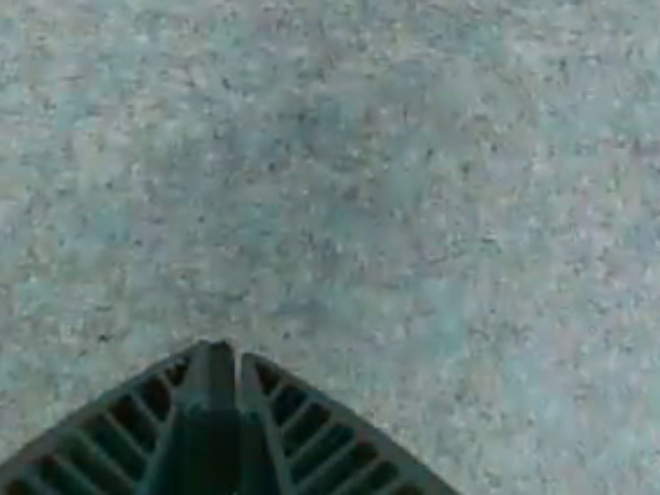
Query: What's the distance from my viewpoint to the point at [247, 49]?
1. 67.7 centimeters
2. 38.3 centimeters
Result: 2. 38.3 centimeters
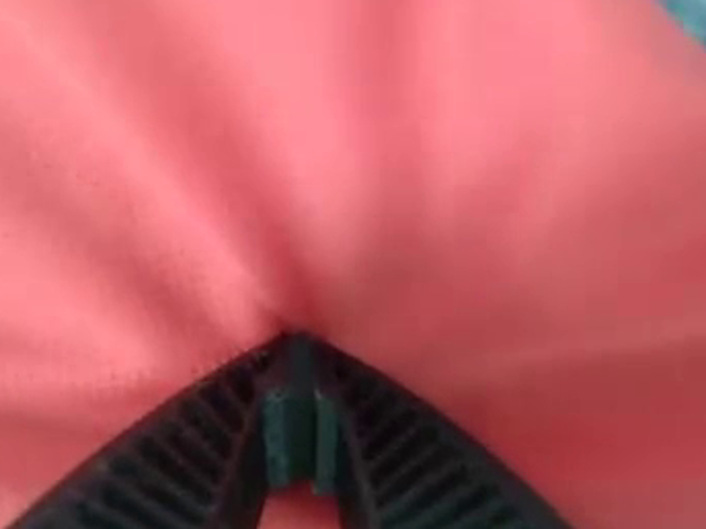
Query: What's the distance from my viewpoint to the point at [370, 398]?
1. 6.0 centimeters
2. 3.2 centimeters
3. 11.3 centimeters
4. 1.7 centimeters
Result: 3. 11.3 centimeters
